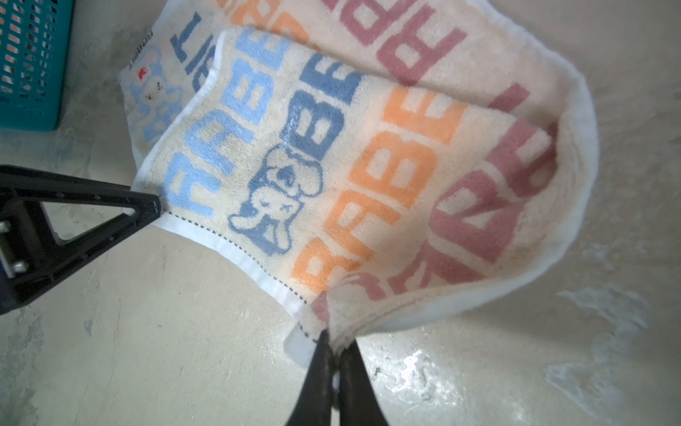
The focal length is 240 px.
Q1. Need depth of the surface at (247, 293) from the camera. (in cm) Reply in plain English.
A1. The surface at (247, 293) sits about 18.8 cm away.

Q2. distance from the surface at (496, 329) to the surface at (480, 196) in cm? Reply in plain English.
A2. Just about 6.8 cm.

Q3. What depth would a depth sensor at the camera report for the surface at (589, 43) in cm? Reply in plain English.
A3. Approximately 12.2 cm.

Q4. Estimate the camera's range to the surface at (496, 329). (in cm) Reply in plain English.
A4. It's roughly 13.0 cm from the lens.

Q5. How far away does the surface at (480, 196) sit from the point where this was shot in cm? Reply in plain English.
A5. The depth is 12.5 cm.

